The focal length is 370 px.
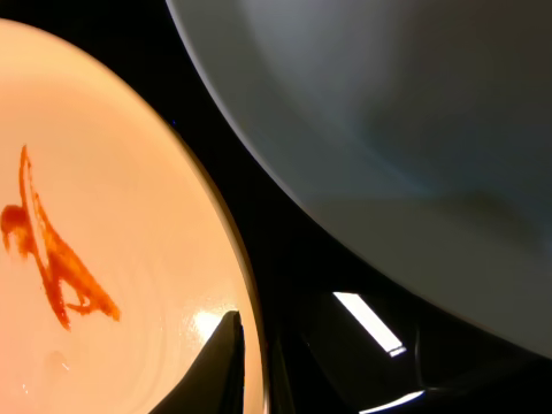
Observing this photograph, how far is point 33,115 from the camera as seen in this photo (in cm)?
11.4

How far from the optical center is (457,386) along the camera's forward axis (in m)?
0.101

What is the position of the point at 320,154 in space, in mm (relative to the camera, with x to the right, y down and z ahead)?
(11, -13, 93)

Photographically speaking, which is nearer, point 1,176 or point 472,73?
point 472,73

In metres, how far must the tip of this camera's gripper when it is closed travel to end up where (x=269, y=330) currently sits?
0.019

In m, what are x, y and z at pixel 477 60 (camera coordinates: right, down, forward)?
(0.042, -0.030, 0.079)

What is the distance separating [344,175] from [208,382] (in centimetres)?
5.6

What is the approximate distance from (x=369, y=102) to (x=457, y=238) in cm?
3.8

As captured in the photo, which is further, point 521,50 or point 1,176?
point 1,176

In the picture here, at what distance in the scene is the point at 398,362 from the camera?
10.6 cm

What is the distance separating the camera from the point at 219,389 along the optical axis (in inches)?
2.30

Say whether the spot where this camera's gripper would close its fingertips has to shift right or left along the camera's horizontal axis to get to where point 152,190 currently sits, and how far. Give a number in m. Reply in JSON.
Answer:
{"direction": "left", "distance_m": 0.030}

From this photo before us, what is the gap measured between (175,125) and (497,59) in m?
0.078

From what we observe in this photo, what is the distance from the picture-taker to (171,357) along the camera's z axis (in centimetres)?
11.5

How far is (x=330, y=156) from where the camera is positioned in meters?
0.093

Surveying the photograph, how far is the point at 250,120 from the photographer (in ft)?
0.302

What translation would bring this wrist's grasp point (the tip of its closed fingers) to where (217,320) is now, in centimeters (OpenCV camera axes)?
(-1.0, -0.2, 1.0)

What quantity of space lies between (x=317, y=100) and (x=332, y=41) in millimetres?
13

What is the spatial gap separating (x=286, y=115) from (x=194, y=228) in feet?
0.132

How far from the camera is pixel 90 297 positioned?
123 mm

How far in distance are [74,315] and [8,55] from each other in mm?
87

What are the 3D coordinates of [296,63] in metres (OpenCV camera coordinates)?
(0.005, -0.034, 0.089)

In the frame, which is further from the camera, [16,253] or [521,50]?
[16,253]

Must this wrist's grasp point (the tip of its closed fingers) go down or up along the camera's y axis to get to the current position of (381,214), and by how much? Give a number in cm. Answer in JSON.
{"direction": "up", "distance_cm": 3.3}

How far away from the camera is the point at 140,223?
0.364ft
